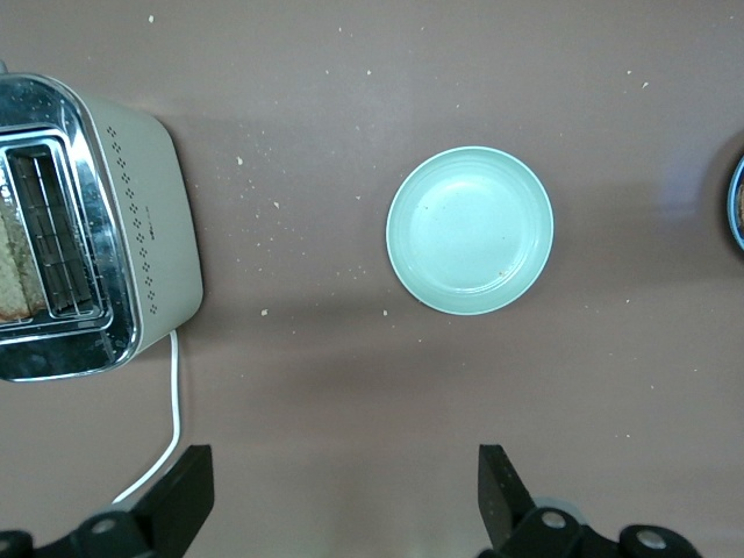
Does the toaster at pixel column 101, row 276 lie within pixel columns width / 2 to width? Return JSON.
=> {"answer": "no"}
If the photo were rotated a quarter turn counterclockwise, would the toaster at pixel column 101, row 276 end up nearer the bottom or top? Return JSON.
=> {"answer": "bottom"}
